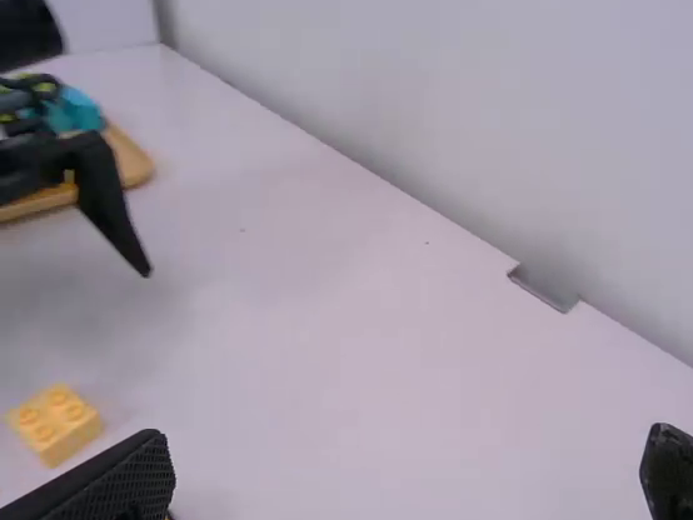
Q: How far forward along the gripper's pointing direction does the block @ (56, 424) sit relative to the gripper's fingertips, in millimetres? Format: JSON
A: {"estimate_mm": 136}
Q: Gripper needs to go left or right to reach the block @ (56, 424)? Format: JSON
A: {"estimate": "left"}
